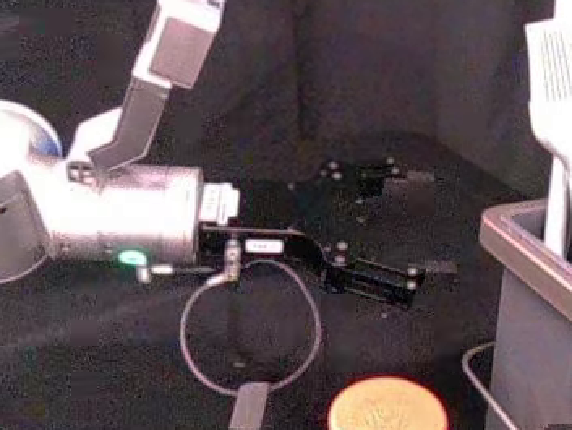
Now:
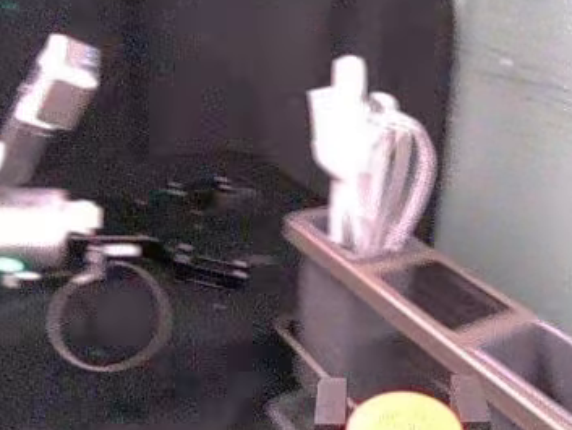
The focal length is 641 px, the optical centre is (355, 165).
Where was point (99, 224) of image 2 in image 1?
[236, 213]
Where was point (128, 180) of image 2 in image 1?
[290, 163]
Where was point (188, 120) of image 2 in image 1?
[355, 98]
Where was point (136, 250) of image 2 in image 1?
[281, 247]
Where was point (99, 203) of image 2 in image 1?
[237, 187]
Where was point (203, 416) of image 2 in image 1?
out of view
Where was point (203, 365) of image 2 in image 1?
hidden
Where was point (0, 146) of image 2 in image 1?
[119, 112]
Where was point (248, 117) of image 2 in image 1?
[422, 94]
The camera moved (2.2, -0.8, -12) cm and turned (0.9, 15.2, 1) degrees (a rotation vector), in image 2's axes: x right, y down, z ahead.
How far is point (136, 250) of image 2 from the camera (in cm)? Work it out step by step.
Match in image 1: (281, 247)
Lens distortion: small
With the camera's turn undone = (281, 247) rotated by (-0.9, -15.2, -1) degrees = (100, 266)
Shift in x = 100 − 136 = -36 px
Pixels from centre = 100 − 355 = -255 px
Depth = (focal length × move right − pixels from centre × move ahead) / shift = (641 × 2.2 − (-255) × (-12)) / (-36) = (1410.2 − 3060) / (-36) = -1649.8 / (-36) = 45.8 cm
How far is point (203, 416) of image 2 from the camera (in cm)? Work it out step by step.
Match in image 1: out of view, so can't triangulate
Depth by eye ≈ 45.4 cm
